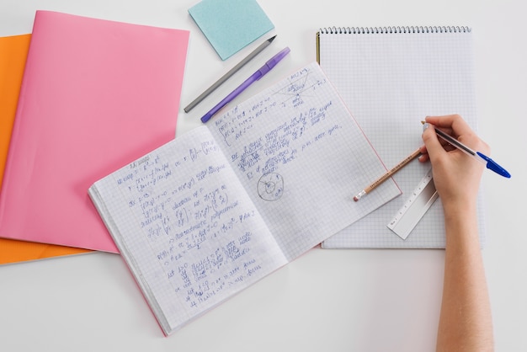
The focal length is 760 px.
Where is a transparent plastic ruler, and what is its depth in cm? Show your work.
Position in the image: (414, 207)
Edges: (396, 234), (431, 170)
Span in pixels = sqrt((431 - 396)**2 + (234 - 170)**2) = 73 px
Actual span ~ 9.3 cm
Distance = focal length * actual span / span in pixels = 760 * 9.3 / 73 = 96.8 cm
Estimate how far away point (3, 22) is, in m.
1.03
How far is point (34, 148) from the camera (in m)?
0.99
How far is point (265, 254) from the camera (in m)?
0.96
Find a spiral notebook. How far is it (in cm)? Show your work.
Position in the image: (399, 109)
Edges: (397, 248), (401, 27)
Span in pixels = sqrt((401 - 397)**2 + (248 - 27)**2) = 221 px
Actual span ~ 29.3 cm
Distance = focal length * actual span / span in pixels = 760 * 29.3 / 221 = 100.8 cm
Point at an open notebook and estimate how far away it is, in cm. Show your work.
Position in the image: (238, 196)
Edges: (127, 262), (357, 125)
Span in pixels = sqrt((357 - 127)**2 + (262 - 125)**2) = 268 px
Actual span ~ 34.4 cm
Distance = focal length * actual span / span in pixels = 760 * 34.4 / 268 = 97.6 cm
